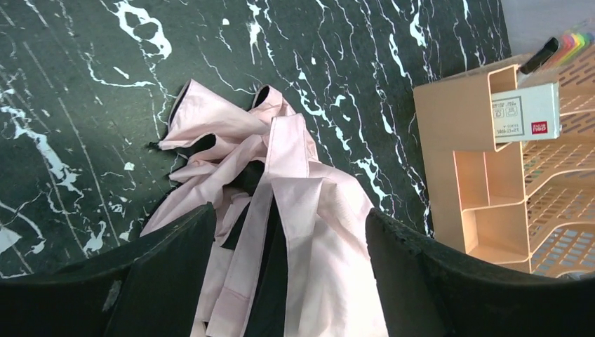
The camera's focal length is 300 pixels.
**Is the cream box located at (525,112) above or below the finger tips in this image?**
In the image, the cream box located at (525,112) is above the finger tips.

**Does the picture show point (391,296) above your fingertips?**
No.

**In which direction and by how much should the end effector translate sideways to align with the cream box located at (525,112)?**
For the cream box: 24.3 centimeters right.

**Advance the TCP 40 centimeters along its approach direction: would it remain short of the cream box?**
No

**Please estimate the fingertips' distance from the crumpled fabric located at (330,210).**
About 3.7 centimeters from the crumpled fabric.

